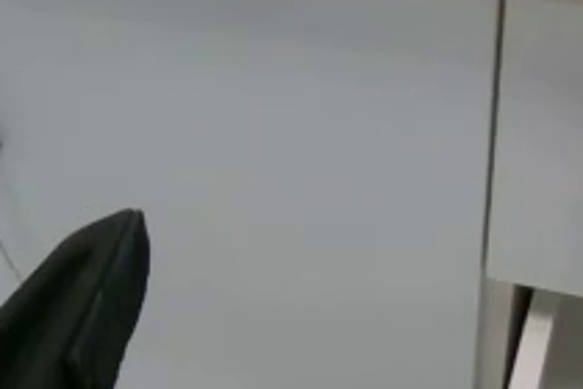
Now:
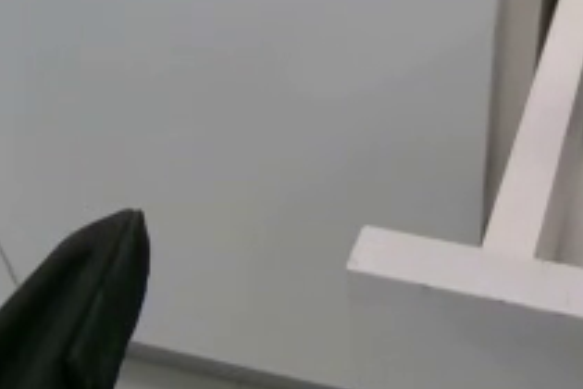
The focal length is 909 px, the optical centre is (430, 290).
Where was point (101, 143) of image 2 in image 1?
[184, 379]
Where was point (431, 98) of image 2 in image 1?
[431, 386]
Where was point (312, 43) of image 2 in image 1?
[347, 349]
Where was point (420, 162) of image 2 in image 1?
out of view
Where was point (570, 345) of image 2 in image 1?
out of view
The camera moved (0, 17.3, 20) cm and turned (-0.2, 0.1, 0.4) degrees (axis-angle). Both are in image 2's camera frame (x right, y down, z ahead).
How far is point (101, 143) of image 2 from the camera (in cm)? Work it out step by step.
Match in image 1: (184, 379)
Lens distortion: small
Corrected for the turn = (184, 379) rotated by (0.2, -0.1, -0.4) degrees = (183, 378)
Parallax in y = 378 - 143 = 235 px
Pixels from centre = 378 - 290 = 88 px
Depth = (focal length * move down - pixels from centre * move ahead) / parallax = (909 * 17.3 - 88 * 20) / 235 = (15725.7 - 1760) / 235 = 13965.7 / 235 = 59.4 cm
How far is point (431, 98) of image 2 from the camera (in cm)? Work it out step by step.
Match in image 1: (431, 386)
Lens distortion: small
Corrected for the turn = (431, 386) rotated by (0.2, -0.1, -0.4) degrees = (430, 383)
Parallax in y = 383 - 98 = 285 px
Pixels from centre = 383 - 290 = 93 px
Depth = (focal length * move down - pixels from centre * move ahead) / parallax = (909 * 17.3 - 93 * 20) / 285 = (15725.7 - 1860) / 285 = 13865.7 / 285 = 48.7 cm
